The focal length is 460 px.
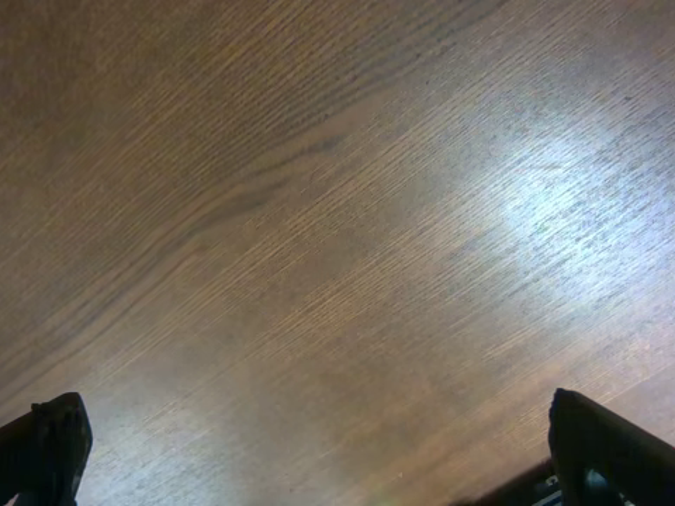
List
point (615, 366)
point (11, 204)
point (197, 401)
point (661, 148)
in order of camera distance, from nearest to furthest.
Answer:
1. point (11, 204)
2. point (661, 148)
3. point (197, 401)
4. point (615, 366)

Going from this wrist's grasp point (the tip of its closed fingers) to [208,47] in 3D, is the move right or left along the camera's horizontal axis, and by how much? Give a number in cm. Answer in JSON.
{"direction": "left", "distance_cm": 5.7}

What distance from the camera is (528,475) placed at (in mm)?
381

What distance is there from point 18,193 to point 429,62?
22.9cm

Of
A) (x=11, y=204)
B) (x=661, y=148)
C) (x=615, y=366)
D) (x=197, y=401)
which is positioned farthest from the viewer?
(x=615, y=366)

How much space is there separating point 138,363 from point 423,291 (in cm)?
19.0

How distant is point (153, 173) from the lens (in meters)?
0.241

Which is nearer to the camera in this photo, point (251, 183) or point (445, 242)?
point (251, 183)

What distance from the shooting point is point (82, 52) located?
212mm

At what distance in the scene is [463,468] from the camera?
0.369 meters

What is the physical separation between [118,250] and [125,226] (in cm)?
1.6

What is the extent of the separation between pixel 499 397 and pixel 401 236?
0.154m

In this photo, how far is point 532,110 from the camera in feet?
0.834

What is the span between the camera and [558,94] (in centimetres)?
25.3

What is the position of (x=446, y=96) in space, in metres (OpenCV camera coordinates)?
(0.057, -0.083, 0.245)

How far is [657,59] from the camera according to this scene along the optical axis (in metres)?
0.252

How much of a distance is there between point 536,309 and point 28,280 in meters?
0.319

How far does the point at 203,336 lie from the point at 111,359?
0.204 ft

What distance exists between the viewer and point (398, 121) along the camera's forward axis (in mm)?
247

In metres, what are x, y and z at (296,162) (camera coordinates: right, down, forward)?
(-0.023, -0.050, 0.249)

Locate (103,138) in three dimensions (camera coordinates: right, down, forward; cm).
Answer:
(-12.2, -6.0, 23.0)

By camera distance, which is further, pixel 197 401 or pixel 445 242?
pixel 197 401

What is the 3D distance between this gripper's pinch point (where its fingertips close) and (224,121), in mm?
182

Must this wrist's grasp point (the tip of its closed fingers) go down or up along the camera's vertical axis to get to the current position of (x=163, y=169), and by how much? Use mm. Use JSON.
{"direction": "up", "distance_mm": 80}

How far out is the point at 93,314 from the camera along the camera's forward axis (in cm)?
27.1

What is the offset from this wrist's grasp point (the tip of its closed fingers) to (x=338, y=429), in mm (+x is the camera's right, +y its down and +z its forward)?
(6, 95, 240)

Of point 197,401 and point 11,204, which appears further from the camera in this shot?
point 197,401
